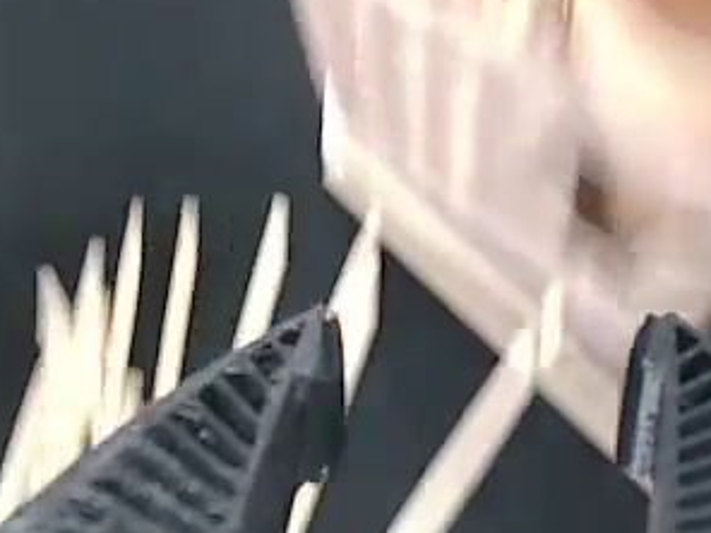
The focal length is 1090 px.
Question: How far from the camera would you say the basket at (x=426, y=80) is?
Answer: Approx. 0.27 m

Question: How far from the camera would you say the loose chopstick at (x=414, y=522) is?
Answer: Approx. 0.33 m

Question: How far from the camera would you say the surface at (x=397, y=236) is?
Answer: Approx. 0.35 m

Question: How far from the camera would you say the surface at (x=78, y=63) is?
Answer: Approx. 0.37 m

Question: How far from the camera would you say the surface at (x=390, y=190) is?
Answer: Approx. 0.35 m

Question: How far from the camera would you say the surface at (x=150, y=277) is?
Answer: Approx. 0.35 m

